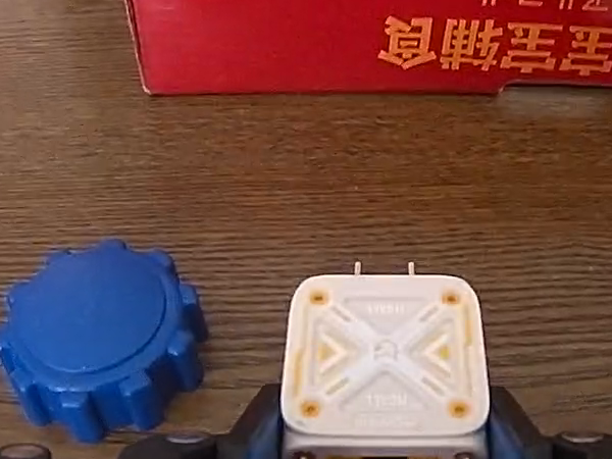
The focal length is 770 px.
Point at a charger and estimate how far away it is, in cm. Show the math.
Position in the image: (383, 395)
Edges: (280, 395), (488, 394)
Apparent size = sqrt((488 - 280)^2 + (395 - 394)^2) = 208 px
Actual size ≈ 3.7 cm
Depth = focal length * actual size / apparent size = 770 * 3.7 / 208 = 13.7 cm
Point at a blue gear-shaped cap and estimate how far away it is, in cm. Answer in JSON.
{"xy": [99, 340], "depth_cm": 16.8}
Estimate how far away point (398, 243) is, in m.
0.221
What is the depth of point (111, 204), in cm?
22.8
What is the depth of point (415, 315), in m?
0.148
